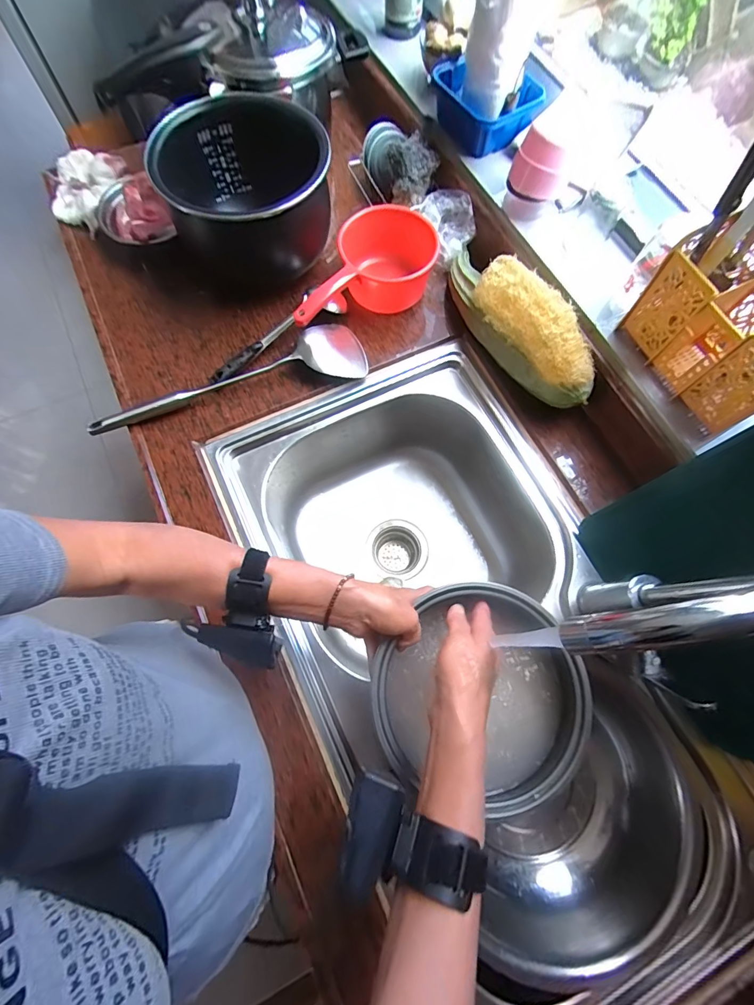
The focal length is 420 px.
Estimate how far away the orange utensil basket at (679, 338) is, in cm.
45.3
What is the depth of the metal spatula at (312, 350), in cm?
58.8
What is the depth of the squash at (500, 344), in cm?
56.1
